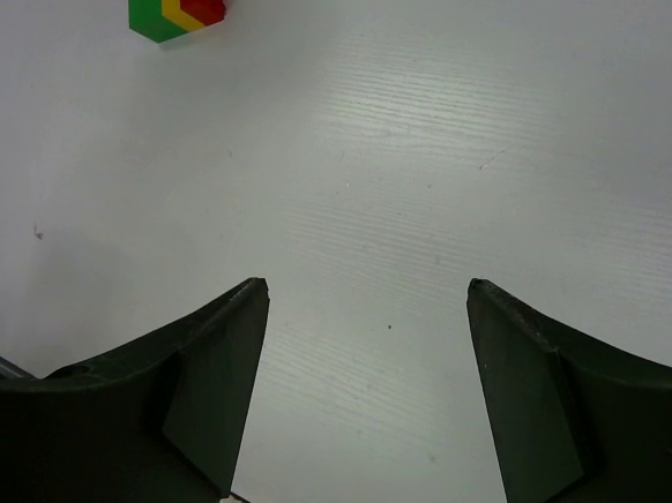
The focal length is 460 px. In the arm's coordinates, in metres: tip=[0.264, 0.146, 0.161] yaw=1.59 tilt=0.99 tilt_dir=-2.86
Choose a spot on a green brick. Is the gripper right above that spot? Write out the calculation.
Green brick: at (147, 21)
Spot straight below the gripper: (459, 274)
Error right in the picture ≈ -0.250 m
Error up in the picture ≈ 0.212 m
Picture right, in the arm's axes = (cos(yaw), sin(yaw)) = (cos(1.59), sin(1.59)) = (-0.019, 1.000)
Picture up, in the arm's axes = (-sin(yaw), cos(yaw)) = (-1.000, -0.019)
Move = error right · picture right + error up · picture up = -0.250 · (-0.019, 1.000) + 0.212 · (-1.000, -0.019) = (-0.207, -0.254) m
New position = tip + move = (0.264, 0.146) + (-0.207, -0.254) = (0.057, -0.108) m
Length of the move = √((-0.207)² + (-0.254)²) = 0.328 m
Lined up (within 0.02 m)? 0.328 ≥ 0.02, so no
